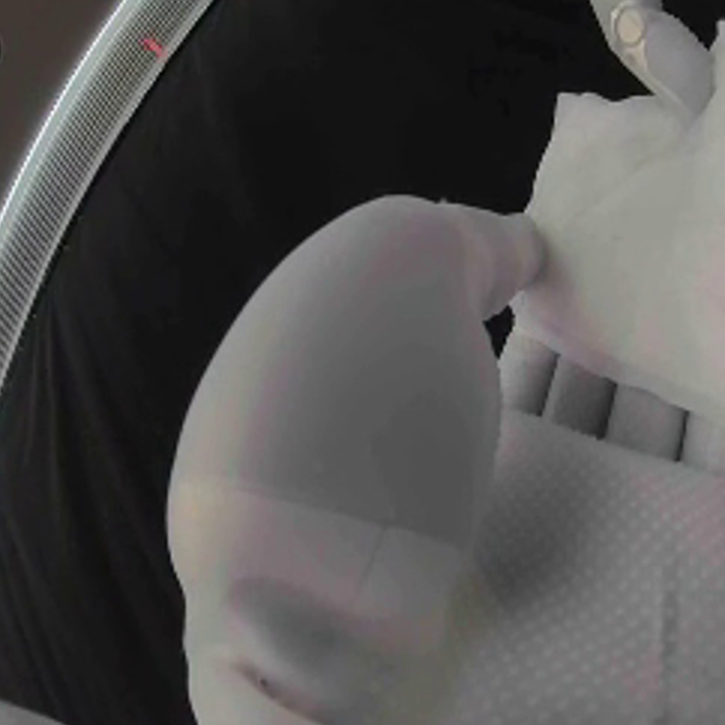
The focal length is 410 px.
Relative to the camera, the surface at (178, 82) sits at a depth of 101.4 cm.
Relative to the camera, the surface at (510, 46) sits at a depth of 66.4 cm.
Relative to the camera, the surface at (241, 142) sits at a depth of 88.6 cm.
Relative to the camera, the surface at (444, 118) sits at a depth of 70.3 cm.
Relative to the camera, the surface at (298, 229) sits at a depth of 79.1 cm.
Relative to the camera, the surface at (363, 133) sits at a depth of 76.5 cm.
